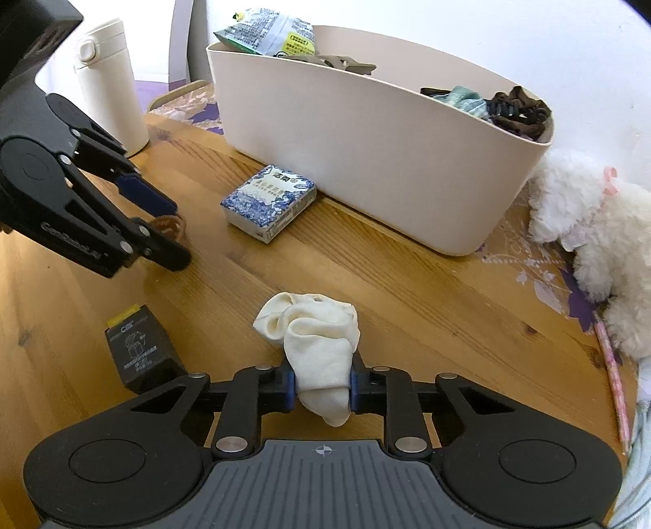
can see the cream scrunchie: Y
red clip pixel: No red clip in this image
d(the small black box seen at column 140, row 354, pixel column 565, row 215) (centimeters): 33
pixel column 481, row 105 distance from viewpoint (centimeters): 16
